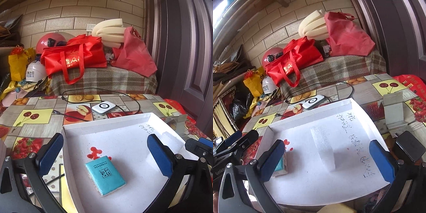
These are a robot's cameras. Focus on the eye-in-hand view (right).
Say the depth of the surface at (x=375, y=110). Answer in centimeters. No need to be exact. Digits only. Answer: 27
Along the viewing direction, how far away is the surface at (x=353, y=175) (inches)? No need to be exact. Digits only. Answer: 6
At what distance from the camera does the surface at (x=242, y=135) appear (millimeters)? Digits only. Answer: 430
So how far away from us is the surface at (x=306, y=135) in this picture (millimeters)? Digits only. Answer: 278
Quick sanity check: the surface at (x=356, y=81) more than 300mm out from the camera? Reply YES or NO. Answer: YES
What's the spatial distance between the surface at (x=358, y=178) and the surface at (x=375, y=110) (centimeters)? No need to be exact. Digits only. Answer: 20
